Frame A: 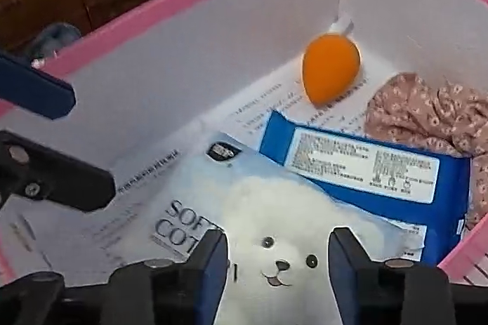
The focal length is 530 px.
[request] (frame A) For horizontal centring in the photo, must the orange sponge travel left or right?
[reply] left
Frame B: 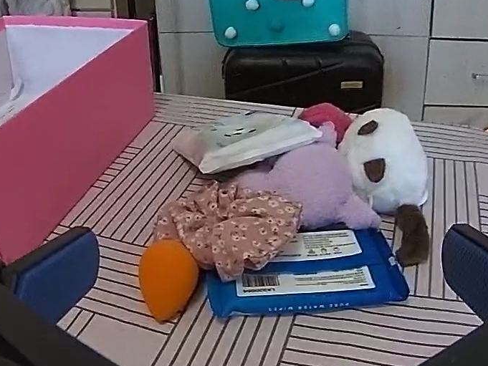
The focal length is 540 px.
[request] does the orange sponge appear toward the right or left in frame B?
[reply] left
